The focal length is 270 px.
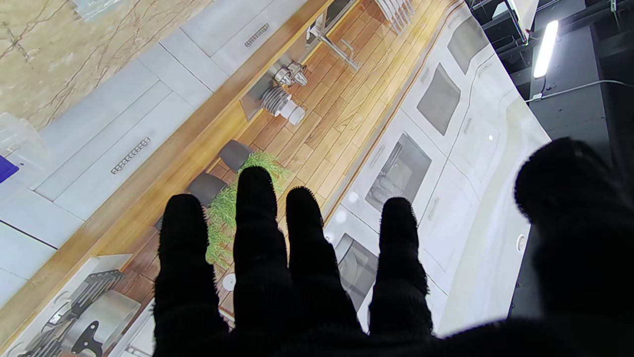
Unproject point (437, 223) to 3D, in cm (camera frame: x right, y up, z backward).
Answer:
(31.1, -11.7, -69.7)

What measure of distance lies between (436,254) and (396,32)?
60.9 cm

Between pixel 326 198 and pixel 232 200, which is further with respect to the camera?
pixel 326 198

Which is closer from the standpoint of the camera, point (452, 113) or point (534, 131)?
point (452, 113)

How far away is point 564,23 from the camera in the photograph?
366.1cm

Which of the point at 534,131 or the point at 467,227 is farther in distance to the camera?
the point at 534,131

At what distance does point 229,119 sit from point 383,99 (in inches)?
15.26

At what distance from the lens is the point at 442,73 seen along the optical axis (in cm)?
81.3

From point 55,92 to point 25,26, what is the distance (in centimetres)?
14.2

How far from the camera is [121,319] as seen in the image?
16.73 inches

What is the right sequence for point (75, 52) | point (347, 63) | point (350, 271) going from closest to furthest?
point (75, 52)
point (350, 271)
point (347, 63)

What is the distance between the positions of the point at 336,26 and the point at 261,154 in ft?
1.286

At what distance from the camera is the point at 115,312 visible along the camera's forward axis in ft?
1.387

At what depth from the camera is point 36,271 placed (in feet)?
1.248

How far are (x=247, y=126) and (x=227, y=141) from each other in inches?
2.07

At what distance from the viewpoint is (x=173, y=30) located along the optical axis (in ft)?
1.569

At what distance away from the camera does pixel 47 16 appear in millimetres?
234

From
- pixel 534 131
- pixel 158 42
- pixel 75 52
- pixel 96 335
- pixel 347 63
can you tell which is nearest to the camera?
pixel 75 52

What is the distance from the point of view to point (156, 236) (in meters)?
0.460

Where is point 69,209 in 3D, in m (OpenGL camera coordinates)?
(-0.375, -0.048, -0.404)

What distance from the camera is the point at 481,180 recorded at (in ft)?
2.653

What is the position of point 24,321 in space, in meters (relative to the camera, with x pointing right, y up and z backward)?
(-0.407, -0.199, -0.366)

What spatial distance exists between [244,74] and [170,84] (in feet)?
0.474
